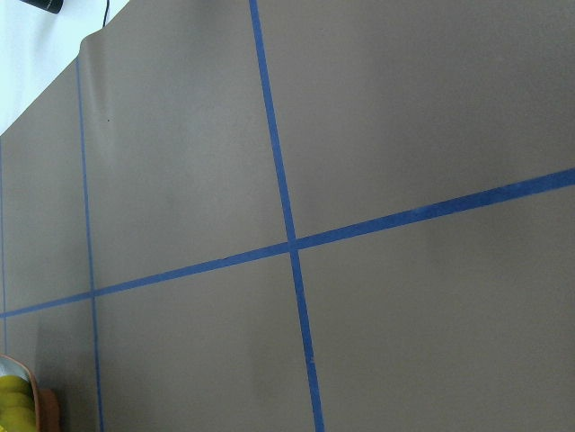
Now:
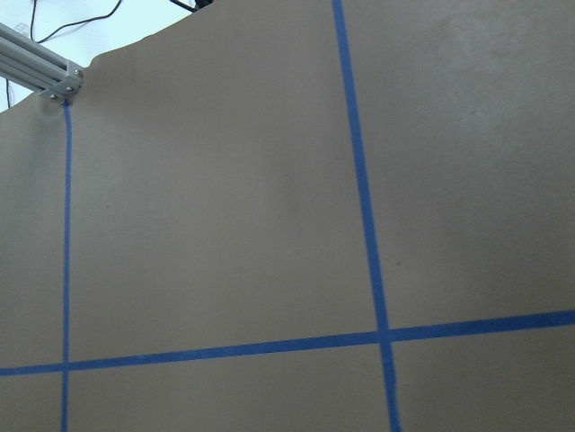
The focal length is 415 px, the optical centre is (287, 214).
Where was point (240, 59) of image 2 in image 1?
out of view
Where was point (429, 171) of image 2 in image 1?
out of view
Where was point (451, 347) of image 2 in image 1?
out of view
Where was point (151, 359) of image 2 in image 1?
[430, 212]
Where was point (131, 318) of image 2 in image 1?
[385, 163]
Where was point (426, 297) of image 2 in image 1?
out of view
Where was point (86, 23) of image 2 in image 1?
out of view
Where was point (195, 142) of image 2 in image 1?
out of view
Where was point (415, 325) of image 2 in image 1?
out of view
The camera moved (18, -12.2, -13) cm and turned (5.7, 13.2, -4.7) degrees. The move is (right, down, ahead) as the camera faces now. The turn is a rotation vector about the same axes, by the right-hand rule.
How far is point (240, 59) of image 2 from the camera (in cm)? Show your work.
In image 1: out of view, so can't triangulate
Depth by eye ≈ 46.5 cm
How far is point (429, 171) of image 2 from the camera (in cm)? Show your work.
In image 1: out of view, so can't triangulate
Depth by eye ≈ 35.4 cm
